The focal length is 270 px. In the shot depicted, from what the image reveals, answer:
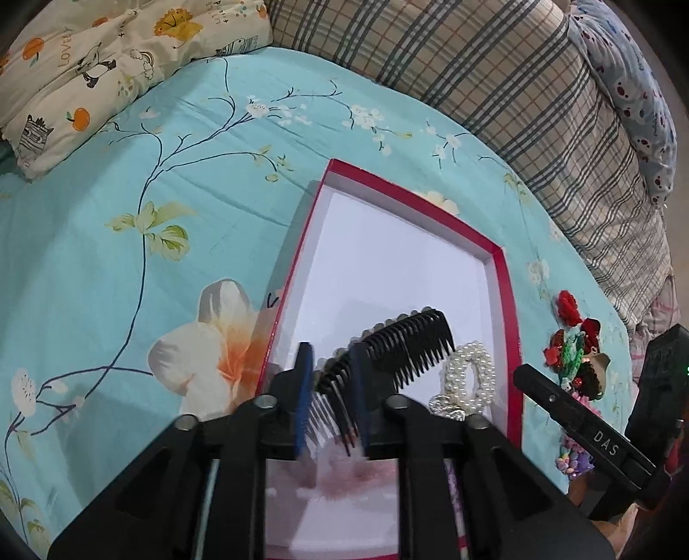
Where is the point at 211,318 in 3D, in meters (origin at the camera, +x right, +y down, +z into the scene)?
(-0.070, 0.021, 0.143)

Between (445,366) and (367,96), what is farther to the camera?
(367,96)

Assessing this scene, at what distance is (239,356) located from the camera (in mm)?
138

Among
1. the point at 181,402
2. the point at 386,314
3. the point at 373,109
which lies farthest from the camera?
the point at 373,109

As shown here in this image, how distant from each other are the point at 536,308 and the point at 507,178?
0.659 ft

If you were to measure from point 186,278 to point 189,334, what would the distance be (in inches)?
1.47

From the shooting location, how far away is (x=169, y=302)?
0.140 meters

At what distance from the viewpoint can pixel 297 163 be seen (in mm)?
228

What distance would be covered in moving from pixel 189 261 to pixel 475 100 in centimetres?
43.9

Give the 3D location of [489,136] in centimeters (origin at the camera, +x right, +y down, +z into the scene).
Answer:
(25.9, -24.0, 33.2)

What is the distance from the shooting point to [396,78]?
0.316m

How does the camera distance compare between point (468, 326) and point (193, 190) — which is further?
point (468, 326)

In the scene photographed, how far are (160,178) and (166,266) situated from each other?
8.3cm

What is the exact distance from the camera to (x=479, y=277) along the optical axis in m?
0.257

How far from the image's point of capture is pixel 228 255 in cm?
16.8

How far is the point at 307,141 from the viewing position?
24.2 centimetres

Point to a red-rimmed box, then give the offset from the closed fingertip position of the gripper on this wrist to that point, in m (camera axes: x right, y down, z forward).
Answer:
(500, 276), offset (0.182, -0.042, 0.116)

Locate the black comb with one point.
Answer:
(409, 343)

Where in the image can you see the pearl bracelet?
(467, 379)

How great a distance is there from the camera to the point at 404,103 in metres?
0.314
